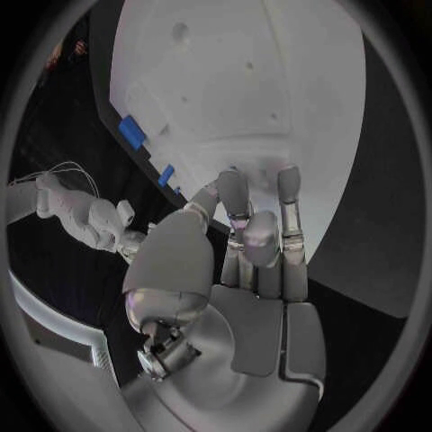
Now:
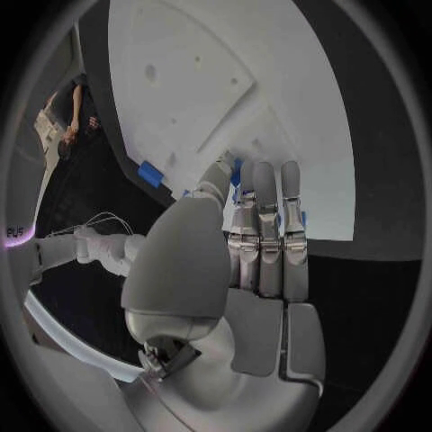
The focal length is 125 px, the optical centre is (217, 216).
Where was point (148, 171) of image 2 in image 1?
[131, 129]
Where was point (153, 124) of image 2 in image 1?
[156, 88]
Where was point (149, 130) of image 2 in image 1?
[148, 91]
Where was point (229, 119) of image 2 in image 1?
[248, 137]
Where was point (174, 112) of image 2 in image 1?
[189, 93]
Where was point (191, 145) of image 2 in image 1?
[194, 132]
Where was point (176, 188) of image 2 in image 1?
[159, 157]
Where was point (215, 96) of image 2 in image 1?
[247, 112]
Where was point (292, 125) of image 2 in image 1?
[300, 178]
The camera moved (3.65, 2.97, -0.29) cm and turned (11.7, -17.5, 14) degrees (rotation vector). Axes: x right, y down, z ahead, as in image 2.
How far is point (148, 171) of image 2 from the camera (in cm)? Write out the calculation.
Same point in image 1: (131, 129)
Lens distortion: too large to triangulate
Depth ≈ 25.3 cm
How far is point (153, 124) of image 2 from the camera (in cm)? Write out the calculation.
Same point in image 1: (156, 88)
Lens distortion: too large to triangulate
Depth ≈ 14.9 cm
